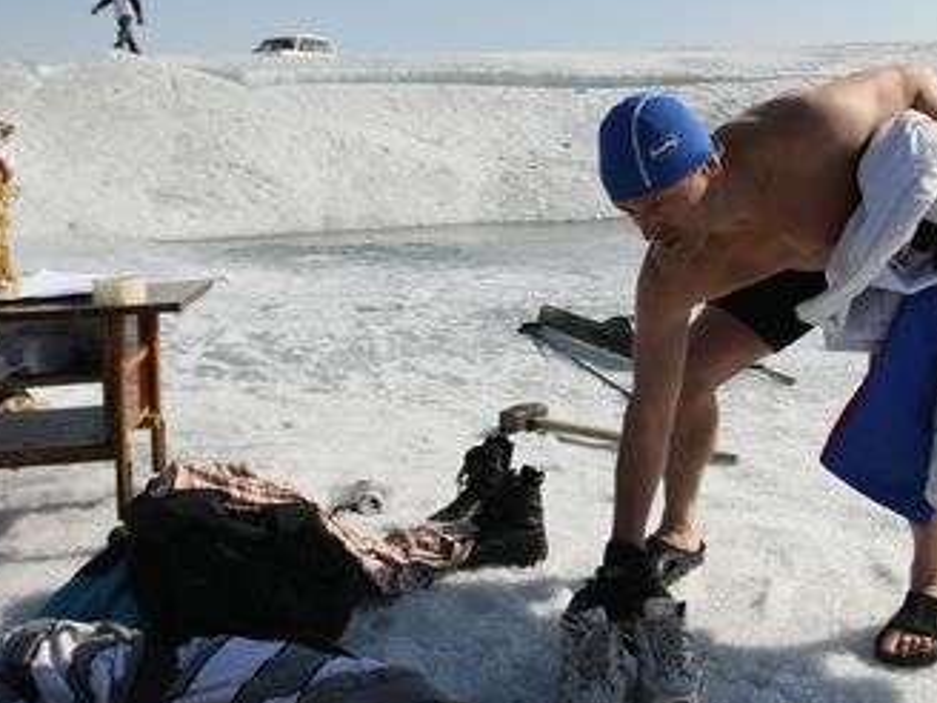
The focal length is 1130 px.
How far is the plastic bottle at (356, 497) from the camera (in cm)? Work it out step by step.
Opposite edges: (335, 497), (385, 497)
Physical span ≈ 17.0 cm
Apparent span = 385 − 335 = 50 px
Distance = focal length × physical span ÷ apparent span = 1130 × 17.0 ÷ 50 = 384.2 cm
